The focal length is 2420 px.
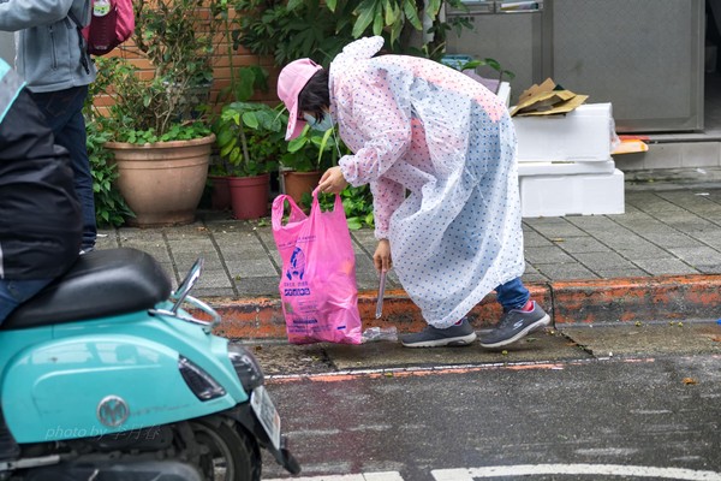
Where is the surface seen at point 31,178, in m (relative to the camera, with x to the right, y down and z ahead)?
(-0.92, -0.17, 6.79)

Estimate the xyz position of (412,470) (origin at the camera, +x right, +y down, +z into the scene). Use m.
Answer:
(0.19, 0.82, 8.58)

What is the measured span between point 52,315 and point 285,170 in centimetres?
924

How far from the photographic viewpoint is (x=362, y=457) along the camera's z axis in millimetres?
8880

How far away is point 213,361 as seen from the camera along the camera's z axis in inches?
276

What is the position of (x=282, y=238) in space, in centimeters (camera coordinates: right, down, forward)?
(-35, -1, 1105)

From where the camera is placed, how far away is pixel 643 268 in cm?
1331

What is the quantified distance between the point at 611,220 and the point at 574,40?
10.3 feet

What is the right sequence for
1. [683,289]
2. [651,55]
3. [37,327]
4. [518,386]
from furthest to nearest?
[651,55] → [683,289] → [518,386] → [37,327]

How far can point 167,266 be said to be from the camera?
44.5 feet

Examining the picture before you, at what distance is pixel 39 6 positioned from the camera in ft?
35.1

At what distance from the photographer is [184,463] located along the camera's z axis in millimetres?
7032

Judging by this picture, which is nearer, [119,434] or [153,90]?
[119,434]

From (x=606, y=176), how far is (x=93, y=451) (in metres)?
9.39

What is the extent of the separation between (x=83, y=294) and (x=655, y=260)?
23.7ft

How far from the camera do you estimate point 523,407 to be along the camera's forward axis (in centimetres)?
995

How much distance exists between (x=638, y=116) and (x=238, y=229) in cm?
432

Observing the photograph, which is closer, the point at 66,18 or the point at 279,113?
the point at 66,18

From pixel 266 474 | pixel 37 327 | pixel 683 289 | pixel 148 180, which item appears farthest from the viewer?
pixel 148 180

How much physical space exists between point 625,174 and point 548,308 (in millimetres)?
5482

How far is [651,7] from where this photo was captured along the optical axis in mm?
18443

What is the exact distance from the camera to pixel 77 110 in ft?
39.1
